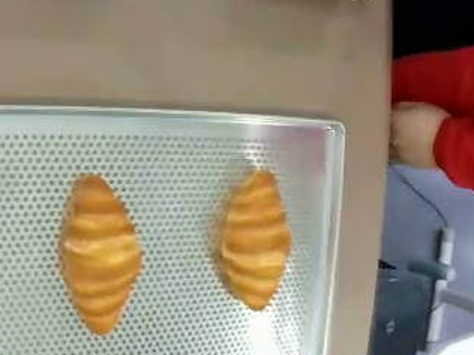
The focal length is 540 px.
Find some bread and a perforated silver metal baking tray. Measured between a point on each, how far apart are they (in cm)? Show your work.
Bread: pixel (102, 255), depth ≈ 46.6 cm
Perforated silver metal baking tray: pixel (185, 343), depth ≈ 56.5 cm
Offset across the image ≈ 12.5 cm
Depth offset = 56.5 - 46.6 = 9.9 cm
Straight-line distance = √(offset across the image² + depth offset²) = √(12.5² + 9.9²) = 15.9 cm
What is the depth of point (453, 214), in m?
1.96
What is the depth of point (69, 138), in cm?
48.7
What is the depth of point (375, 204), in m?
0.64
